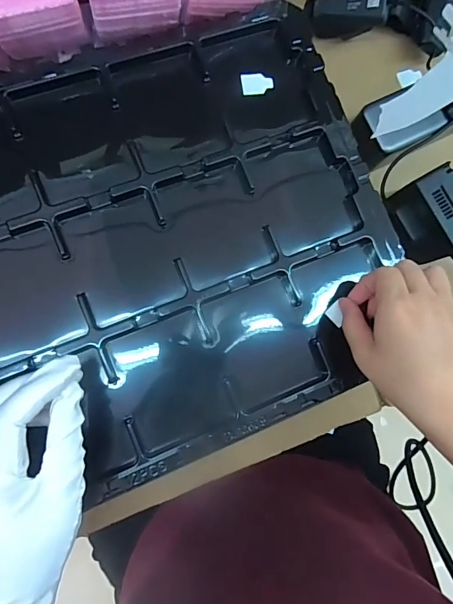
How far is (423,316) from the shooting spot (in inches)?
10.84

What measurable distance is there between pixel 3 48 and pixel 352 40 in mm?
349

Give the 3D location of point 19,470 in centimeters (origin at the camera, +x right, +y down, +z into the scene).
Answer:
(-11.6, 9.4, 22.3)

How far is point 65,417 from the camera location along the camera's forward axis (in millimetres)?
247

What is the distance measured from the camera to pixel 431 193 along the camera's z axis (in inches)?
14.11

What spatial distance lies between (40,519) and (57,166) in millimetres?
505

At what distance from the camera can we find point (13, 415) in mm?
225

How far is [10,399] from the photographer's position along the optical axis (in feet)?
0.76

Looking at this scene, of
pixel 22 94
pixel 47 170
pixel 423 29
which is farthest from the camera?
pixel 47 170

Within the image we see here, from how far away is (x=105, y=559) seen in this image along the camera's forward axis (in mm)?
533

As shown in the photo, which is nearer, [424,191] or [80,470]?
[80,470]

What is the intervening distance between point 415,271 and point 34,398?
282 mm

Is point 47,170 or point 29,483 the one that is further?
point 47,170

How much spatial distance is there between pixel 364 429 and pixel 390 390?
30.5 centimetres

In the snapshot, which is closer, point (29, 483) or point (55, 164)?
point (29, 483)

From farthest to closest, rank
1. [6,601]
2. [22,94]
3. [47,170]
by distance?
[47,170], [22,94], [6,601]

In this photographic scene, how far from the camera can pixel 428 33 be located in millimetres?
414

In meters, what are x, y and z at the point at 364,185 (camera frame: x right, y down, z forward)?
(0.123, -0.104, 0.355)

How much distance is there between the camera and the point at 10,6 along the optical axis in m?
0.30

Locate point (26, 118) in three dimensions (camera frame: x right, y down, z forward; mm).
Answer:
(-266, -243, 530)

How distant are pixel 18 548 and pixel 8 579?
0.058ft

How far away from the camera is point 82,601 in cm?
50.3

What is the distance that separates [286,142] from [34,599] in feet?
1.23
